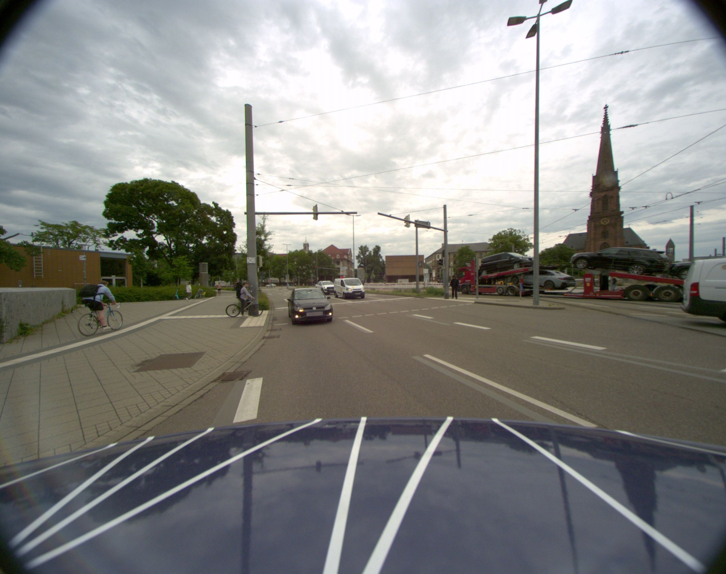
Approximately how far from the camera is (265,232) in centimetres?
2134

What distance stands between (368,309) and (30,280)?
31.4 m

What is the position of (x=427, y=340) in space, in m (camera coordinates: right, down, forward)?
(1.76, 1.44, 7.19)

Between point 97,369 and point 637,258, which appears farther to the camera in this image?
point 637,258

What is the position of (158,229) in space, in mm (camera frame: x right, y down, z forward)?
(-34566, -10015, 42716)

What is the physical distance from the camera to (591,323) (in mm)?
8900

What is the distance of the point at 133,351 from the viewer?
21.4ft

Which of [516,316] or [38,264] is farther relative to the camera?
[38,264]

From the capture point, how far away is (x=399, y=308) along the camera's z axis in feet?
51.1

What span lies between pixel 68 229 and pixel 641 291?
95119 mm

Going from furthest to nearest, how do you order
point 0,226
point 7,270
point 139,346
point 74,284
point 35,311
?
1. point 74,284
2. point 7,270
3. point 0,226
4. point 35,311
5. point 139,346

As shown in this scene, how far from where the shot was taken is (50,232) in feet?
182

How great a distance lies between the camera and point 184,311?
51.3 feet

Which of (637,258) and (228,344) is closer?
(228,344)

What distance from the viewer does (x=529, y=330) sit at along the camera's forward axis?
8124 mm

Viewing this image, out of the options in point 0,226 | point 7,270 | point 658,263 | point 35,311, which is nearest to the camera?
point 35,311

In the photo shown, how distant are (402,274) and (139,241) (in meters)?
50.3

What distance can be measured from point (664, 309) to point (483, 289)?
59.3 ft

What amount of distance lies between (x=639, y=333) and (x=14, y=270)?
121ft

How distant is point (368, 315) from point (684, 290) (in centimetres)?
1049

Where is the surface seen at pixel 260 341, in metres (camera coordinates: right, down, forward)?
(-3.33, 1.64, 8.14)

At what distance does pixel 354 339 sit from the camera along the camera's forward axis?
779 cm

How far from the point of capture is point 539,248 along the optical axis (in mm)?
12586
